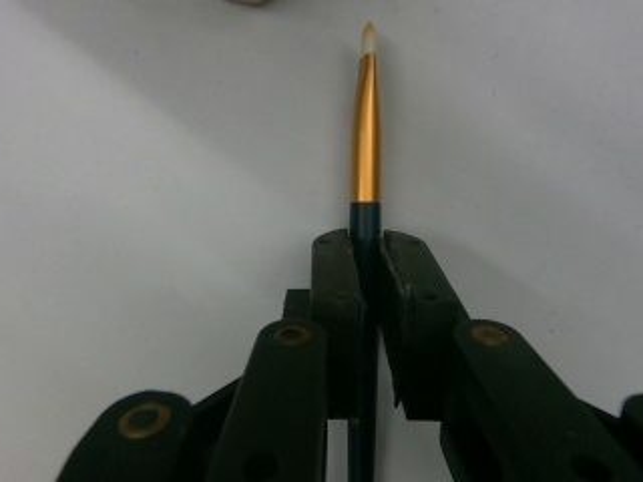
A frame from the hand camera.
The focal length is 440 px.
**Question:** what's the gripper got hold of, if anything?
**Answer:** it's got a paintbrush by its dark handle.

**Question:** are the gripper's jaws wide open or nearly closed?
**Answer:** nearly closed

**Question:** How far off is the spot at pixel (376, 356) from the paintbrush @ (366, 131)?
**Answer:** approximately 4.8 cm

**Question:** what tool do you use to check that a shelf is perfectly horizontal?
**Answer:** a spirit level

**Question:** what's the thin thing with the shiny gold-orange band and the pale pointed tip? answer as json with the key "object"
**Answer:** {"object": "paintbrush"}

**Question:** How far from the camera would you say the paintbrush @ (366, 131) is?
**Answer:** approximately 9.3 cm

